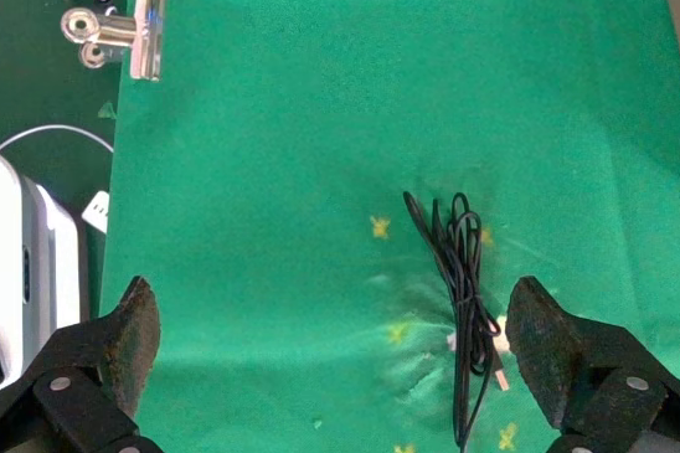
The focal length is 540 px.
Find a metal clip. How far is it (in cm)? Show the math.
Location: (107, 35)
Edges: (61, 24), (162, 32)
Span in pixels = sqrt((162 - 61)^2 + (32 - 24)^2) = 101 px
Physical span: about 6.3 cm
Depth = focal length * physical span / span in pixels = 540 * 6.3 / 101 = 33.7 cm
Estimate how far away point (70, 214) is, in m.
0.350
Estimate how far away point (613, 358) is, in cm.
10.7
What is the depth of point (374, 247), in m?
0.348
